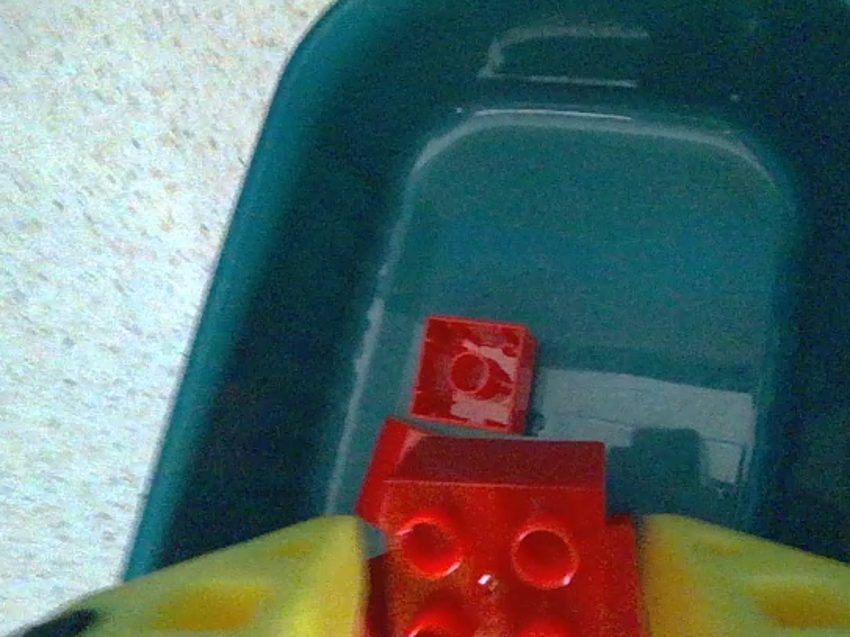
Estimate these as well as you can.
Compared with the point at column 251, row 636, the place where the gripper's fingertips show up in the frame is higher.
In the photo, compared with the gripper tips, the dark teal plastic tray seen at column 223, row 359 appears higher.
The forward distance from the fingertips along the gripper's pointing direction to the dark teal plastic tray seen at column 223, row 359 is 0.07 metres.
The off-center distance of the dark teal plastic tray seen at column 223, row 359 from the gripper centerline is 0.07 metres to the left.
